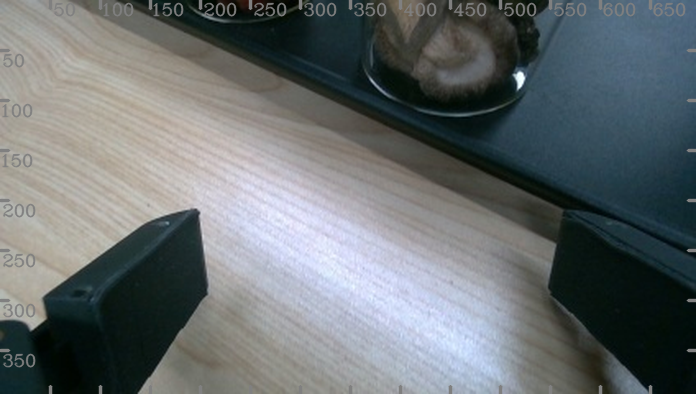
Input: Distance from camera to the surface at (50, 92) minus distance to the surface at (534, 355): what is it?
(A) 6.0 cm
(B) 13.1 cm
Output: (A)
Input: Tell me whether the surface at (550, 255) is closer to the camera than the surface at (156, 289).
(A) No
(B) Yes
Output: (A)
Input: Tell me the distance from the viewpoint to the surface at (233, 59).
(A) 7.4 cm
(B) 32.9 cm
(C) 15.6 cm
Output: (C)
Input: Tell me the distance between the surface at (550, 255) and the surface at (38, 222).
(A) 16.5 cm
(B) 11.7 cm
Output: (A)
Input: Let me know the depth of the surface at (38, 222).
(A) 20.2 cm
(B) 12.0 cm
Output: (B)
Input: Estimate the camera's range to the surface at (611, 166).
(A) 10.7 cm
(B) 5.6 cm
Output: (A)
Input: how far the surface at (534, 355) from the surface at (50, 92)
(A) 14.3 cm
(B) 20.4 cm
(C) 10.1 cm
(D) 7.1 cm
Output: (B)
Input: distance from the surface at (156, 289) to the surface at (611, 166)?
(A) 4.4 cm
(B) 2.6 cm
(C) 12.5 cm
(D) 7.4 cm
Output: (C)
